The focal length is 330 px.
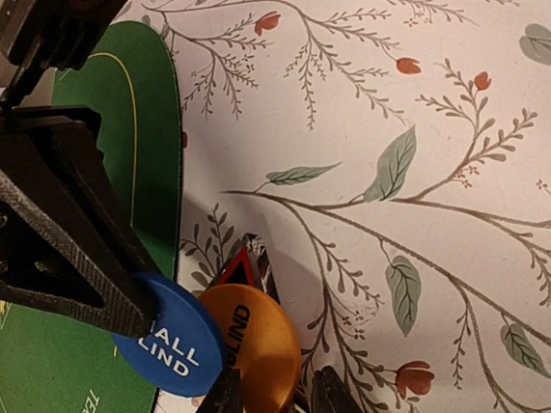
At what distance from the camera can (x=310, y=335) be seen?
0.101 metres

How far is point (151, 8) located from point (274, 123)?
201 millimetres

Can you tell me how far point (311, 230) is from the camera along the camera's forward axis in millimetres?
111

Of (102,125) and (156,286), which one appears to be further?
(102,125)

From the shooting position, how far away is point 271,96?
0.134m

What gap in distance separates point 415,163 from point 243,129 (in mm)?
73

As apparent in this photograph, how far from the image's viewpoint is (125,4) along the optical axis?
27.5 centimetres

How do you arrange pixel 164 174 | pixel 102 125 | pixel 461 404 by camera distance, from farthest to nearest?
1. pixel 102 125
2. pixel 164 174
3. pixel 461 404

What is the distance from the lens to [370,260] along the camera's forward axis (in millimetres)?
98

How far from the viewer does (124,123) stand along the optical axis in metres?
0.193

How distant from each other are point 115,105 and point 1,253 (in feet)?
0.490

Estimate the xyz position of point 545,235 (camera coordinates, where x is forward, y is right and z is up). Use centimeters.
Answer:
(7.1, 7.7, -0.8)

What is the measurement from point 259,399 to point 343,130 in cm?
9.3

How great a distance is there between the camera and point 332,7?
0.130 meters

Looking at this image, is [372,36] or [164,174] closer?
[372,36]

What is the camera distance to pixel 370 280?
0.316 feet

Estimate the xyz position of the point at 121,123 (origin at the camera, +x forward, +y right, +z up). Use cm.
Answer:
(19.5, -10.1, 5.5)

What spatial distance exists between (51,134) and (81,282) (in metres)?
0.055

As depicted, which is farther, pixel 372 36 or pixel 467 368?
pixel 372 36

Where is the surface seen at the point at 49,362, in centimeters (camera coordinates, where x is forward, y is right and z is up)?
(18.8, -17.0, -11.6)

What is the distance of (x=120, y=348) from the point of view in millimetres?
102

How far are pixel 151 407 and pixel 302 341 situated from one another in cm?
8.7

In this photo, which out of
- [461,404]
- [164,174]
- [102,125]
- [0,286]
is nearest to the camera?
[461,404]
